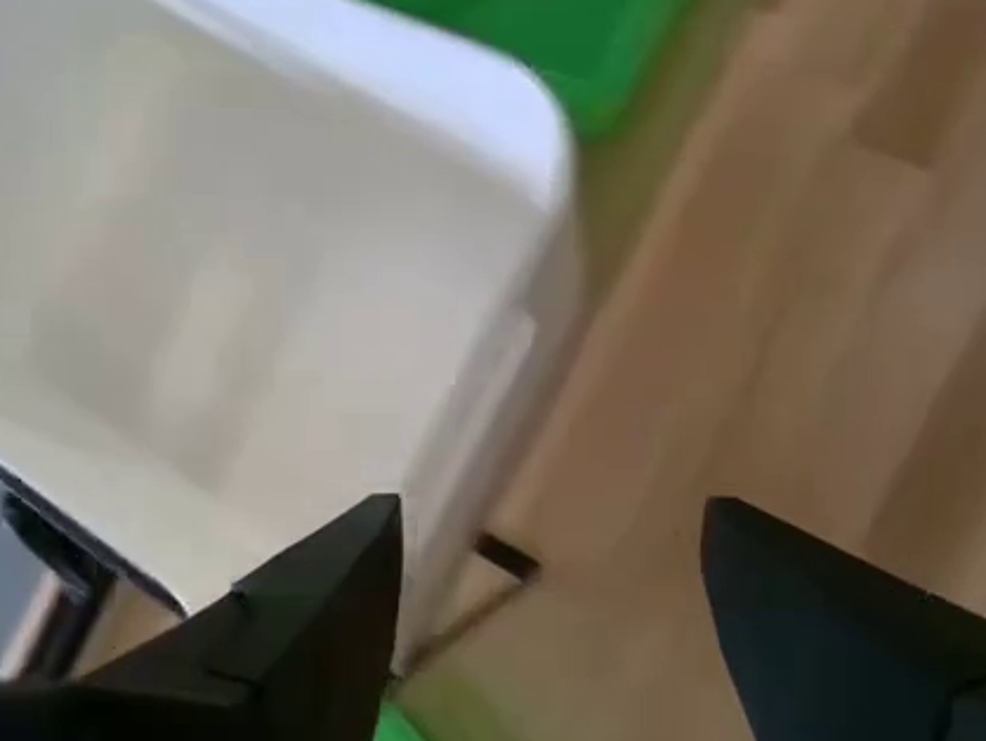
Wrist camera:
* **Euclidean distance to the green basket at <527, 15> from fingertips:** 11.8 inches
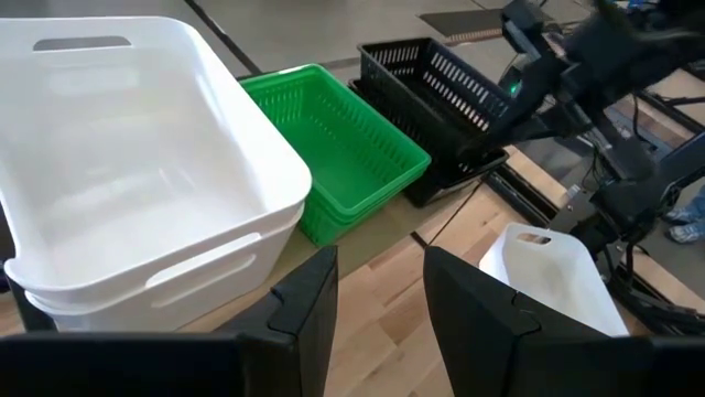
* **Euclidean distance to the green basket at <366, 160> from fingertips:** 10.5 inches
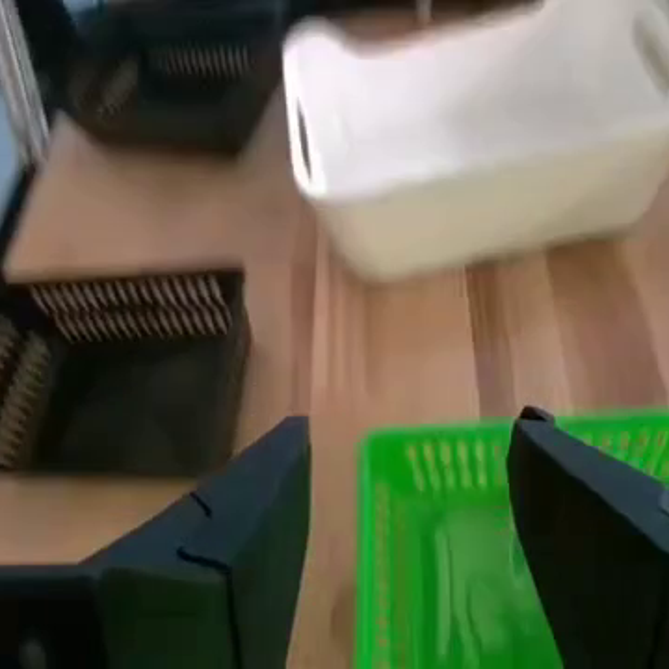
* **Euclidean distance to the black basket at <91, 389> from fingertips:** 11.6 inches
